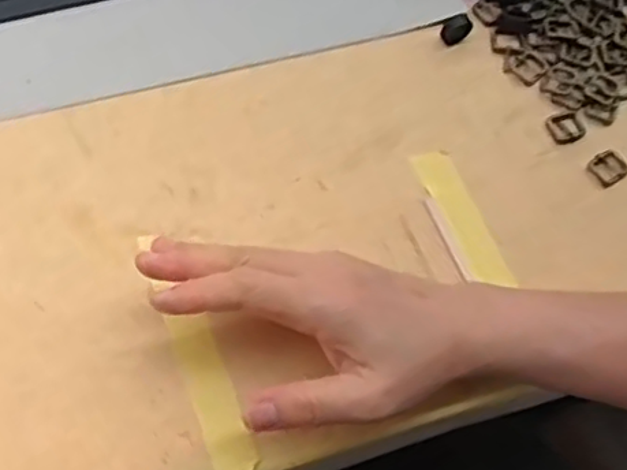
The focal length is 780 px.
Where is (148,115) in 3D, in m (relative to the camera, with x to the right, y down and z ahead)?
(-0.103, -0.074, 0.479)

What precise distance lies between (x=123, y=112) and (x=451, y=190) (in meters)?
0.21

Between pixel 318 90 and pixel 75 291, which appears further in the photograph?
pixel 318 90

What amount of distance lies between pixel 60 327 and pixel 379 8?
0.37 metres

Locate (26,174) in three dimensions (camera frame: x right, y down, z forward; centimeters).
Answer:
(-17.1, -3.6, 45.0)

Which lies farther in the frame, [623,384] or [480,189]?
[480,189]

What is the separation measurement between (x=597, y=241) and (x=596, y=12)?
0.545ft

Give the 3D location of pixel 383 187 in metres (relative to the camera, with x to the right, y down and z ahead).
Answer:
(0.041, -0.028, 0.487)

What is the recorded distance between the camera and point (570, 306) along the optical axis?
0.42 metres

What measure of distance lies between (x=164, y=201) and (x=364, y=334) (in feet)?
0.50

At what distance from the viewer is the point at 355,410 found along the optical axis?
14.79 inches

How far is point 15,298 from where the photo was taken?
0.42 meters

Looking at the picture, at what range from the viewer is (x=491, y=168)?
0.51 metres

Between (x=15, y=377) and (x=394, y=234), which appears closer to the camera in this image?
(x=15, y=377)

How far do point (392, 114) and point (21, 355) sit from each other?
0.880 ft

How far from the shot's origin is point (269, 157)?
482mm

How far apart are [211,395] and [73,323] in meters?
0.09

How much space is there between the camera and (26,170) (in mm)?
451

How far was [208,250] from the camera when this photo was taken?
1.307ft

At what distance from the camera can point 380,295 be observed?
39.4 centimetres

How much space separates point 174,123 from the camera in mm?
480
